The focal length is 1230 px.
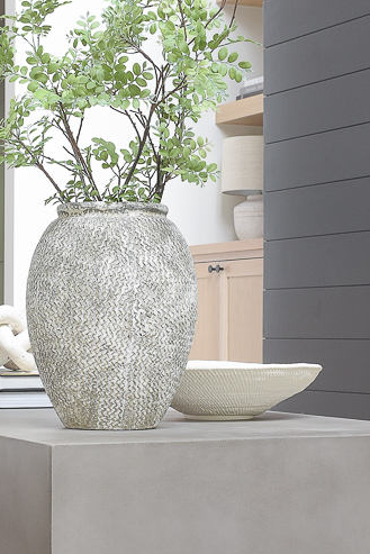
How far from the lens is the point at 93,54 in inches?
81.6

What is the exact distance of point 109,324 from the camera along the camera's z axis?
76.5 inches

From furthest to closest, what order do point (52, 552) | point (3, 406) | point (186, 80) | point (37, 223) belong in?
point (37, 223), point (3, 406), point (186, 80), point (52, 552)

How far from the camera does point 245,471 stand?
6.05 feet

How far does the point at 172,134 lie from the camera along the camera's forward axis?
2383 mm

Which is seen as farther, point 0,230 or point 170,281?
point 0,230

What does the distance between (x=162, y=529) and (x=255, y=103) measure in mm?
3126

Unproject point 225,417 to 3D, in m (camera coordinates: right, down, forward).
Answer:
(0.07, 0.26, 2.24)

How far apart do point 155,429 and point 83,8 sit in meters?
3.23

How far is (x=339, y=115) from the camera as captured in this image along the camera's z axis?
4.02m

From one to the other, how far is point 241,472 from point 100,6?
3.43 meters

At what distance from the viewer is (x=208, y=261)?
4874mm

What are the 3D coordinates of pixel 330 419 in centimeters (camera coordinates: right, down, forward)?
(27, 26, 229)

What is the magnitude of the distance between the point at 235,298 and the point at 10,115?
105 inches

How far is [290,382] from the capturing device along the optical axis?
214 centimetres

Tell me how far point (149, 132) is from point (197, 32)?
19cm

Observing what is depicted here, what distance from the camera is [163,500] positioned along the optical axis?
178 centimetres

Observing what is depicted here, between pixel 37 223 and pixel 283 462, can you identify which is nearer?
pixel 283 462

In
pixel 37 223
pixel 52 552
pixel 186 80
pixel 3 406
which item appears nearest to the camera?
pixel 52 552

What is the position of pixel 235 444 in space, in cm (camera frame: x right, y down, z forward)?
(7, 25, 184)

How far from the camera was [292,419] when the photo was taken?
224 centimetres

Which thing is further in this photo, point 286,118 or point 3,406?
point 286,118

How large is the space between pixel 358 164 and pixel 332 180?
0.46 feet
